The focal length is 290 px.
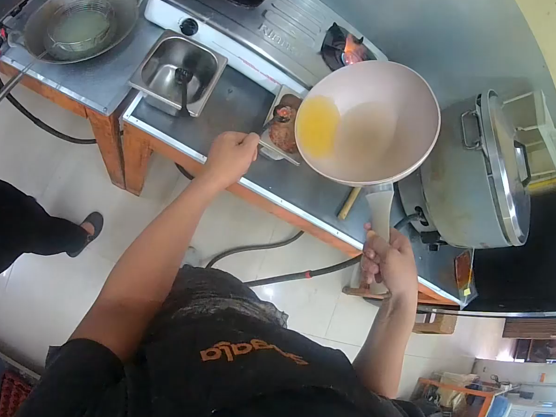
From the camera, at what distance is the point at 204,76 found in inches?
24.48

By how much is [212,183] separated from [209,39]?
42.5 centimetres

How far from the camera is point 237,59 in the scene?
629 mm

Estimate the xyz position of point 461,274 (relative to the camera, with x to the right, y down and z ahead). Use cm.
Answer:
(86.4, 31.9, 111.9)

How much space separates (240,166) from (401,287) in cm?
29.9

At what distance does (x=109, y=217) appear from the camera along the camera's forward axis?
4.146ft

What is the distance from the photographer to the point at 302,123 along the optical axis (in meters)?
0.62

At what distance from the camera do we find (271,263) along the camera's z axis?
5.565 ft

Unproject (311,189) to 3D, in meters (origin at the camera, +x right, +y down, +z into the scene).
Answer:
(0.088, -0.051, 0.760)

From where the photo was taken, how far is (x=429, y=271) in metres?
1.00

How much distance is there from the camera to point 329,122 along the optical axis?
63.4 centimetres

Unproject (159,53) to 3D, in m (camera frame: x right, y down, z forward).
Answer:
(-0.275, -0.365, 0.564)

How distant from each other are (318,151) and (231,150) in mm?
267

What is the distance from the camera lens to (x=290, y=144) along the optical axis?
2.177ft

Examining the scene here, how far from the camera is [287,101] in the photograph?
2.120 feet

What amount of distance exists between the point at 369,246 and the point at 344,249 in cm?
45.7
